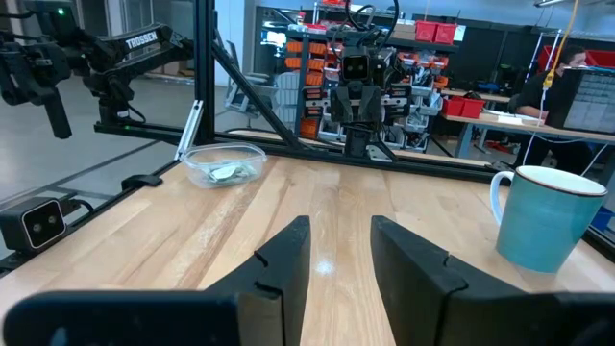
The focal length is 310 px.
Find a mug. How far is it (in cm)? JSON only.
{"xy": [553, 202], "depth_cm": 36.3}
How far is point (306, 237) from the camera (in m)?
0.086
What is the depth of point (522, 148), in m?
2.350
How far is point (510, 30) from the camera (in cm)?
355.4
